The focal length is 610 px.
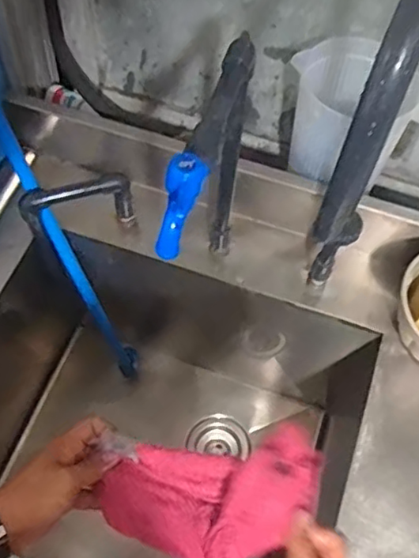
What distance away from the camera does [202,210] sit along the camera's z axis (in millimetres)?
880

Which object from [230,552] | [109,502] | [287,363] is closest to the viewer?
[230,552]

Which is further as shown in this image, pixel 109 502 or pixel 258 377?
pixel 258 377

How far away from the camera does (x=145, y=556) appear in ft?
3.353

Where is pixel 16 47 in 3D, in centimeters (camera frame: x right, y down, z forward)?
(-28.9, -34.6, 92.2)

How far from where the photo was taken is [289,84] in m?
0.851

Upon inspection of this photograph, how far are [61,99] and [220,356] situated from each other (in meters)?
0.540

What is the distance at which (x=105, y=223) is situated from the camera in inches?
36.54

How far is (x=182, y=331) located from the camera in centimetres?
115.1

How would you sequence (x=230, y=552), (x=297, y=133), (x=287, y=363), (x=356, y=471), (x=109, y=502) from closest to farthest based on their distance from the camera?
(x=230, y=552) → (x=109, y=502) → (x=356, y=471) → (x=297, y=133) → (x=287, y=363)

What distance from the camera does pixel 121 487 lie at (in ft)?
1.869

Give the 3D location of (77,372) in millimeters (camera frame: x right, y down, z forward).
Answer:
(-255, 181, 1161)

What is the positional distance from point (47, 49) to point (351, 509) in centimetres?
78.6

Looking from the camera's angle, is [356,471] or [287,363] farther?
[287,363]

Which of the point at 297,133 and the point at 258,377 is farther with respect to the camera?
the point at 258,377

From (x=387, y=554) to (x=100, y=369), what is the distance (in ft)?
2.143

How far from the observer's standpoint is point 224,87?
1.784 feet

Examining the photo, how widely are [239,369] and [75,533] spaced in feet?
1.363

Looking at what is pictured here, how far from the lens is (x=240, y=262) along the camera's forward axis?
2.869ft

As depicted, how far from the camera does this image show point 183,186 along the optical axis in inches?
18.17

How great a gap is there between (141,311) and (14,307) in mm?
228

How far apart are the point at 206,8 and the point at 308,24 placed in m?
0.136

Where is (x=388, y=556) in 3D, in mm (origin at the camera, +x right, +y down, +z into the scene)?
(208, 322, 691)
